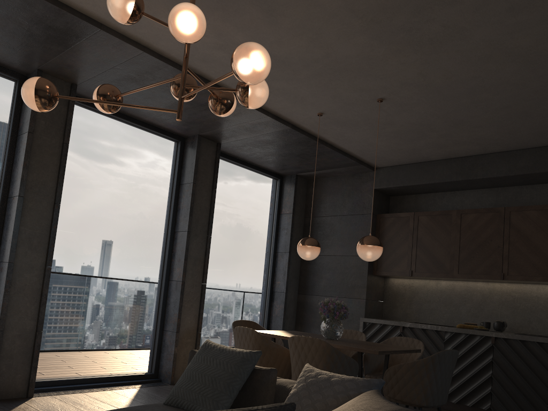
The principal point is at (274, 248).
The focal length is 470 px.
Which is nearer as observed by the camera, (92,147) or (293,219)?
(92,147)

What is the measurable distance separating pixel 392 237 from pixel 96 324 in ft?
12.9

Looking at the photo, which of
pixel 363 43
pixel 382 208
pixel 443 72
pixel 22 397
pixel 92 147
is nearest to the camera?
pixel 363 43

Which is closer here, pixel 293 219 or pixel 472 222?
pixel 472 222

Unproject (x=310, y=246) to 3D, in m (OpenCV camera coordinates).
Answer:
(0.36, -0.02, 4.67)

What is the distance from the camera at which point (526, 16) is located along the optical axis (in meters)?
3.06

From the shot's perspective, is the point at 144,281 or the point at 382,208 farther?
the point at 382,208

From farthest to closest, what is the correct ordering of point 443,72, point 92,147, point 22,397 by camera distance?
point 92,147
point 22,397
point 443,72

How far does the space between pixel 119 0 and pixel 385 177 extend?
4.75 meters

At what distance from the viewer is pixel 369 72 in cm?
397

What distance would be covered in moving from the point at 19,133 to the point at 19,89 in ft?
1.43

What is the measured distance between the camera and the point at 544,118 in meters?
4.55

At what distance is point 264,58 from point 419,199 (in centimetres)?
499

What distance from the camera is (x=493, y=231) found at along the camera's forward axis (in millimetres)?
5632

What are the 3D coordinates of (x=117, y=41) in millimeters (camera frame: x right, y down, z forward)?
(-1241, -1644, 3748)

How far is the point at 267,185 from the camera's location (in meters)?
7.15

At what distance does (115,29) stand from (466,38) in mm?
2627

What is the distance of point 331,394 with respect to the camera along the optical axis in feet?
7.98

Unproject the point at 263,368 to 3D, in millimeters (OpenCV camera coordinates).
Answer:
(-66, 719, 2829)

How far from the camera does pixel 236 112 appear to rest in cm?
497

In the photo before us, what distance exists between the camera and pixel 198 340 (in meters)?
5.78

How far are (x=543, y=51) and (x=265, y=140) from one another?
3.12m

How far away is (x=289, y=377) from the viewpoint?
4.07 metres
